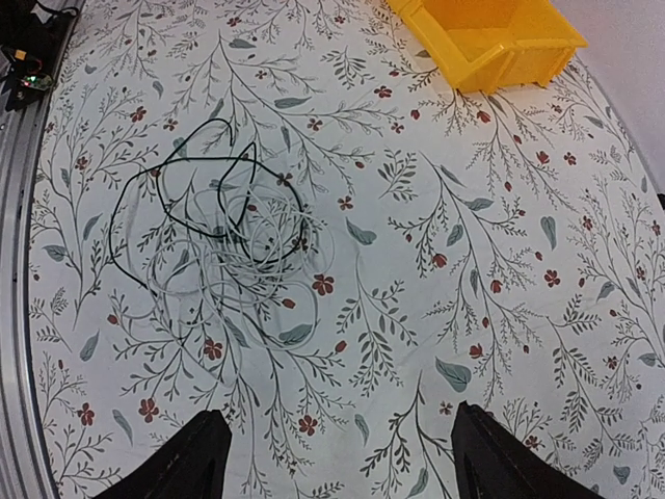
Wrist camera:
> Tell me whether the spot at x=547, y=92 is closer to the camera than the spot at x=57, y=453.
Options: Yes | No
No
> Give me the range from the camera to the spot at x=209, y=355.
Options: 242 mm | 497 mm
242 mm
> Where along the depth axis is the spot at x=202, y=210, counting from the camera?
Options: 390 mm | 277 mm | 196 mm | 139 mm
277 mm
> Is it the spot at x=96, y=12 or the spot at x=541, y=46 that's closer to the camera?
Options: the spot at x=541, y=46 | the spot at x=96, y=12
the spot at x=541, y=46
> What's the camera's distance to the spot at x=335, y=291?
Options: 25 mm | 119 mm | 261 mm | 54 mm
261 mm
